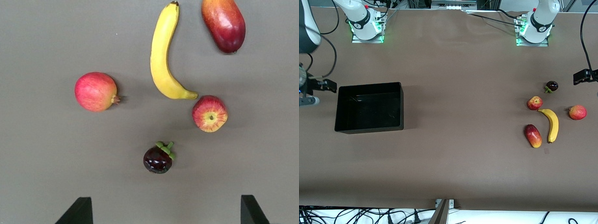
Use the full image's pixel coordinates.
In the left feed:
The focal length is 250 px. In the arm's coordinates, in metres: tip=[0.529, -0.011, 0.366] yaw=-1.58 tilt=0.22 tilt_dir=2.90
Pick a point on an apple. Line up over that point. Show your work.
Apple: pixel (210, 114)
Going straight down, the gripper lands at: (188, 83)
Offset right in the picture ≈ 0.043 m
Offset up in the picture ≈ -0.048 m
Picture right, in the arm's axes = (cos(yaw), sin(yaw)) = (cos(-1.58), sin(-1.58)) = (-0.009, -1.000)
Picture up, in the arm's axes = (-sin(yaw), cos(yaw)) = (1.000, -0.009)
Move = offset right × picture right + offset up × picture up = 0.043 × (-0.009, -1.000) + (-0.048) × (1.000, -0.009) = (-0.048, -0.043) m
New position = tip + move = (0.529, -0.011) + (-0.048, -0.043) = (0.481, -0.054) m
Distance to move = √((-0.048)² + (-0.043)²) = 0.064 m
Already lined up (within 0.02 m)? 0.064 ≥ 0.02, so no
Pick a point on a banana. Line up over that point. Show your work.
Banana: pixel (164, 55)
Going straight down, the gripper lands at: (188, 83)
Offset right in the picture ≈ -0.043 m
Offset up in the picture ≈ 0.061 m
Picture right, in the arm's axes = (cos(yaw), sin(yaw)) = (cos(-1.58), sin(-1.58)) = (-0.009, -1.000)
Picture up, in the arm's axes = (-sin(yaw), cos(yaw)) = (1.000, -0.009)
Move = offset right × picture right + offset up × picture up = -0.043 × (-0.009, -1.000) + 0.061 × (1.000, -0.009) = (0.061, 0.042) m
New position = tip + move = (0.529, -0.011) + (0.061, 0.042) = (0.590, 0.031) m
Distance to move = √(0.061² + 0.042²) = 0.074 m
Already lined up (within 0.02 m)? 0.074 ≥ 0.02, so no
